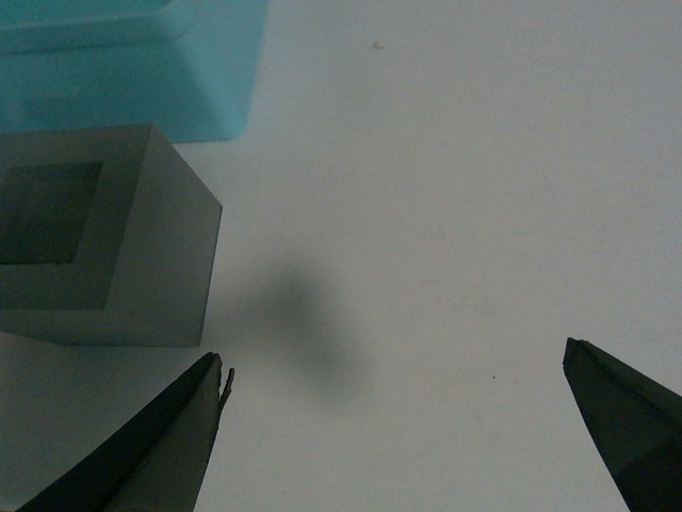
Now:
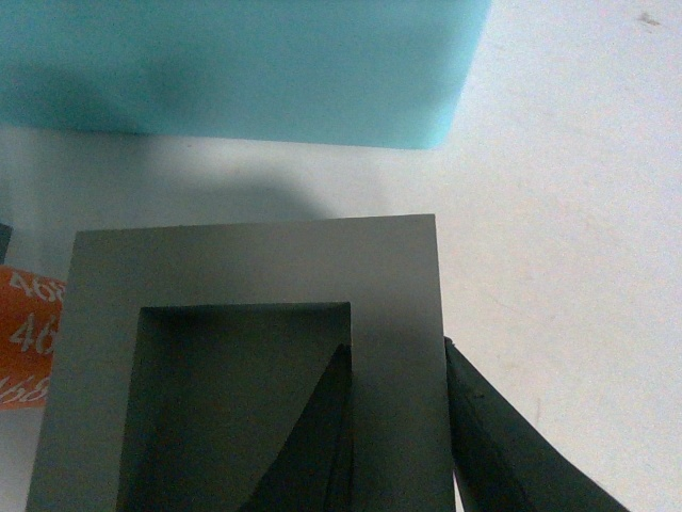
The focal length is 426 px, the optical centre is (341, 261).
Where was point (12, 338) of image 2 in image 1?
out of view
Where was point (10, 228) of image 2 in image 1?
out of view
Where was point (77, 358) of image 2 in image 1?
out of view
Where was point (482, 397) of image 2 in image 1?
on the gripper
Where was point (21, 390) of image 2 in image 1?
out of view
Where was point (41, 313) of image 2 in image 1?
out of view
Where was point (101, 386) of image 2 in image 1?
out of view
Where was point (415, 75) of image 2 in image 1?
[199, 99]
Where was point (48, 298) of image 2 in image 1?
out of view
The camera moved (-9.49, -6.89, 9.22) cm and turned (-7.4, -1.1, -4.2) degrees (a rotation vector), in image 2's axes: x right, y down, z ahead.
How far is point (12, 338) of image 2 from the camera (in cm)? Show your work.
In image 1: out of view, so can't triangulate
Depth ~ 12.4 cm
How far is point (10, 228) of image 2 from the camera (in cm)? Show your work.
In image 1: out of view, so can't triangulate
Depth ~ 20.0 cm
